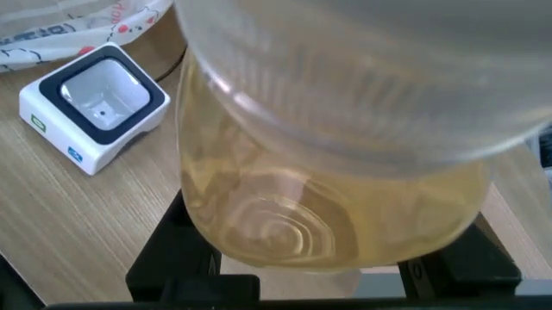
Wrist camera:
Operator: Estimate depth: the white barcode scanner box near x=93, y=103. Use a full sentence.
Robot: The camera is separated from the white barcode scanner box near x=93, y=103 by 30.0 cm.
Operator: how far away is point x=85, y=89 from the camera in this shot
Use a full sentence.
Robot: Looking through the camera, point x=85, y=89 is about 29.8 cm away.
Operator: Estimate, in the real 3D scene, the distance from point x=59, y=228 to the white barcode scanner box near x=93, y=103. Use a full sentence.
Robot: A string stretched from point x=59, y=228 to the white barcode scanner box near x=93, y=103 would measure 13.3 cm.
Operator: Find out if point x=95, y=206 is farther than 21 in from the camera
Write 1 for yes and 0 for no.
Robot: 0
